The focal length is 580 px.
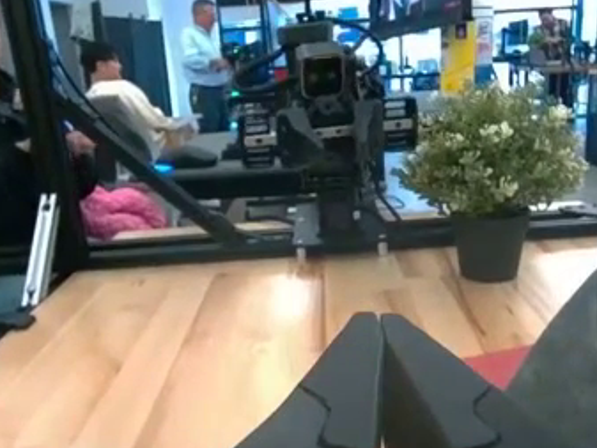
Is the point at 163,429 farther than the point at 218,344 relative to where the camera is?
No

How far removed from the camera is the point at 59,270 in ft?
2.549

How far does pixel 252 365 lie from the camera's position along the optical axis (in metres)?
0.507

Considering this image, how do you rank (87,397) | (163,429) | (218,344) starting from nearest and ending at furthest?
(163,429) < (87,397) < (218,344)

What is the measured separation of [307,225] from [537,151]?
1.144ft

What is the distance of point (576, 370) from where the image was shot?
0.880 ft

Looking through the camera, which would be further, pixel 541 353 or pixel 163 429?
pixel 163 429

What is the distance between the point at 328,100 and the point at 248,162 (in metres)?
0.104

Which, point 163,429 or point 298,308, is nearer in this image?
point 163,429

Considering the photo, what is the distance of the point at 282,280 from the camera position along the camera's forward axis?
27.57 inches

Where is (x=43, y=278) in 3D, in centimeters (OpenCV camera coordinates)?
(-30.4, 6.6, 70.3)

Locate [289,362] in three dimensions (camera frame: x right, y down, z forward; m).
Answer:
(-0.007, 0.122, 0.504)

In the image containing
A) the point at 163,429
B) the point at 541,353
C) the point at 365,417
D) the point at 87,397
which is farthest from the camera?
the point at 87,397

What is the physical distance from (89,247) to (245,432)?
19.02 inches

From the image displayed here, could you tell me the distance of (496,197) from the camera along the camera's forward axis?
564 mm

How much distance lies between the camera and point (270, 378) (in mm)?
484

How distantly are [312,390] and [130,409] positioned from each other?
42.3 cm

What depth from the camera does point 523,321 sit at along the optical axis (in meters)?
0.540

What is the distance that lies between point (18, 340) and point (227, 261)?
282 mm

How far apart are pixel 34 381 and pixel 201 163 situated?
673mm

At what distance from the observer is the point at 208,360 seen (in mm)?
521

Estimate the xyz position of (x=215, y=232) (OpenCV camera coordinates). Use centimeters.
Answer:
(-11.5, 1.3, 81.1)

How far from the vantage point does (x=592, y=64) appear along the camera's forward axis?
4604 mm
